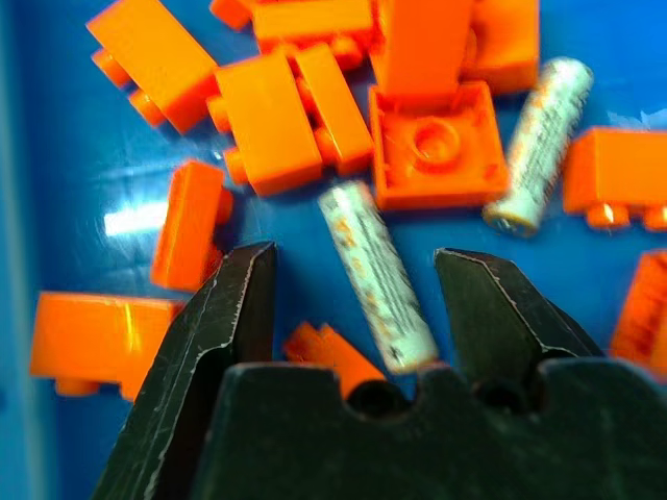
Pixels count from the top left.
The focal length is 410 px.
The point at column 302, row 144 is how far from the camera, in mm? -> 97
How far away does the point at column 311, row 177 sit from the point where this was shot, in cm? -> 10.4
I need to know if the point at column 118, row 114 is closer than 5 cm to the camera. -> No
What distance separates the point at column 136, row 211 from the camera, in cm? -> 10.7
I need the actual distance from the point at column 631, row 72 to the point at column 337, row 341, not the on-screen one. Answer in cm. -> 11.7
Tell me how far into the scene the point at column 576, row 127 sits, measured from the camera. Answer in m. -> 0.116
